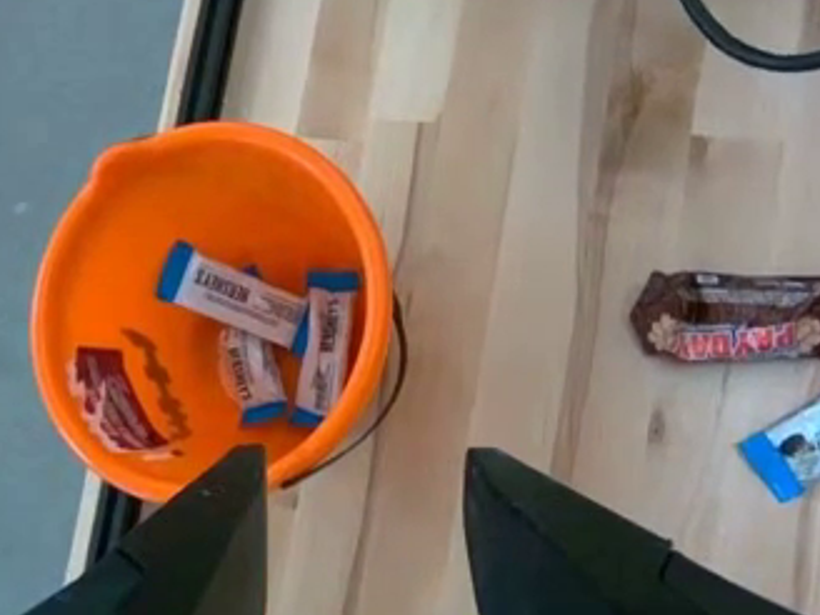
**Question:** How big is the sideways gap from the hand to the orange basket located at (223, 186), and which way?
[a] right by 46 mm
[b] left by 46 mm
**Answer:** [b]

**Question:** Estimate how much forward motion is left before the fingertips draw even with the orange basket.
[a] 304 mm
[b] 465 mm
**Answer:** [a]

